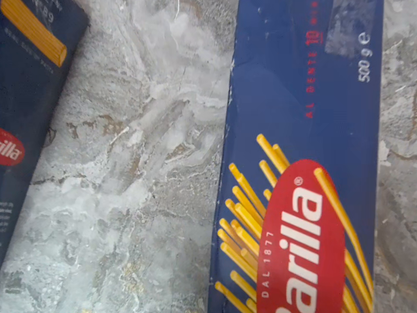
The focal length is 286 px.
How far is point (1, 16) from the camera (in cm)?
13.3
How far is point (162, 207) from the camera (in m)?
0.165
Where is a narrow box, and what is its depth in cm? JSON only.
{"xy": [302, 123], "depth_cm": 12.3}
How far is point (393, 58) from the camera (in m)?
0.162
